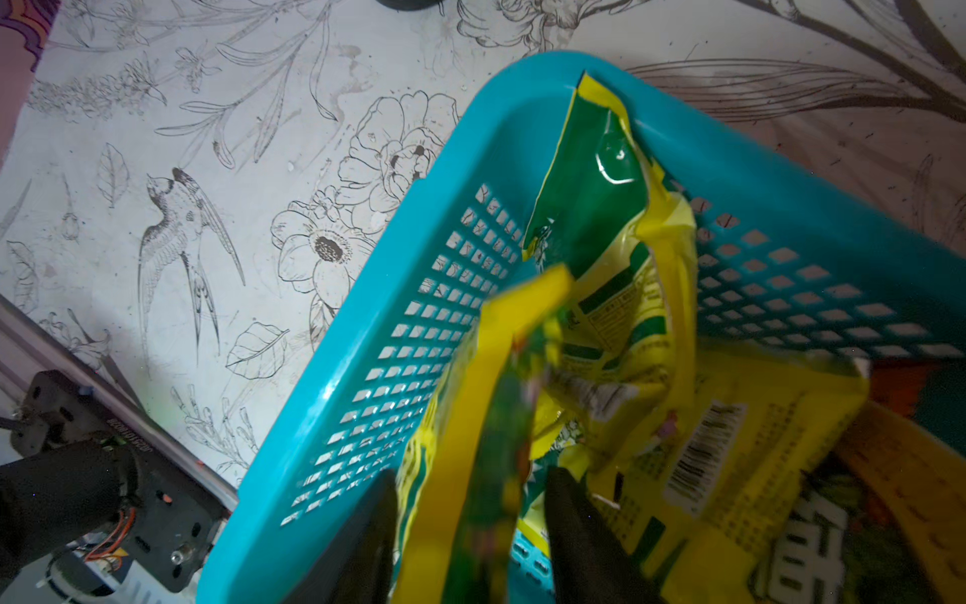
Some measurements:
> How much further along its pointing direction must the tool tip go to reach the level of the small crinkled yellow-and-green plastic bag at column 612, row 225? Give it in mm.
59
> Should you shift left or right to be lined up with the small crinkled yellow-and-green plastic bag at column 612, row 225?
right
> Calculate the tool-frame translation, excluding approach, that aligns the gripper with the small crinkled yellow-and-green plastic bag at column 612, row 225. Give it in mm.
49 to the right, 54 up
